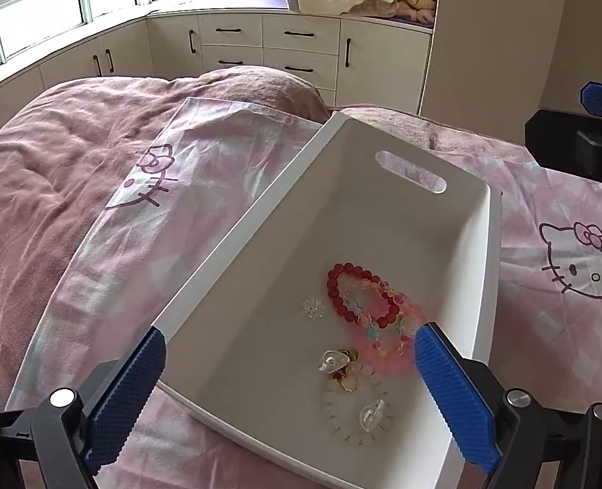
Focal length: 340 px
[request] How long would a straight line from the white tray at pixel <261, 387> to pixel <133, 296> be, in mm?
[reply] 133 millimeters
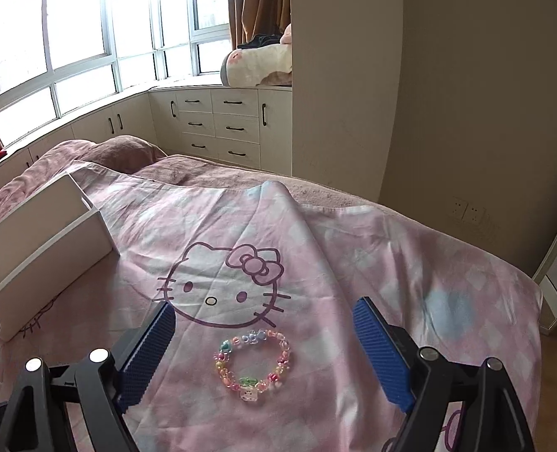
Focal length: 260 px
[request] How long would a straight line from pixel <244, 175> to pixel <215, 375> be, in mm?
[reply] 399 millimeters
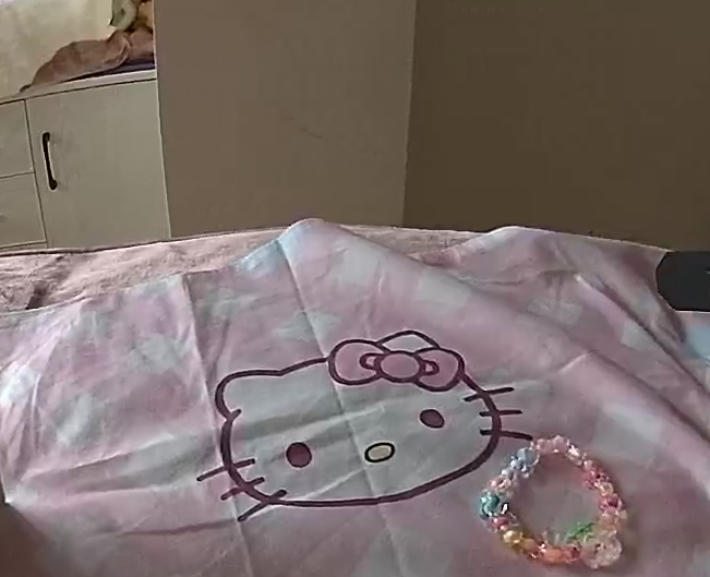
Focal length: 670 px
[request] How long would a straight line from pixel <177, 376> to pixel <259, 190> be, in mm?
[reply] 706 millimeters
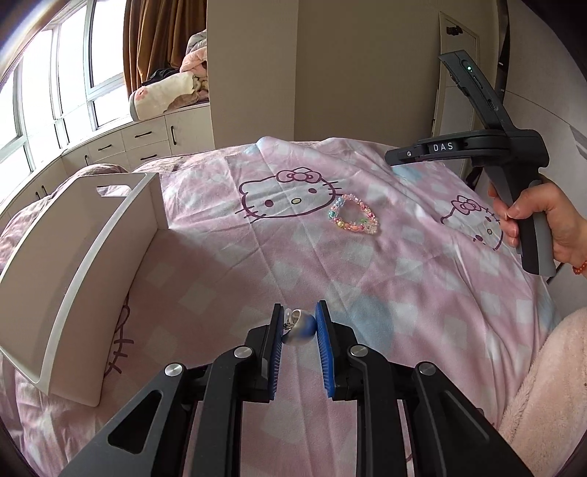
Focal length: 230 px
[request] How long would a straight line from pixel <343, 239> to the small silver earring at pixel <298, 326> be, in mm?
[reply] 207 millimeters
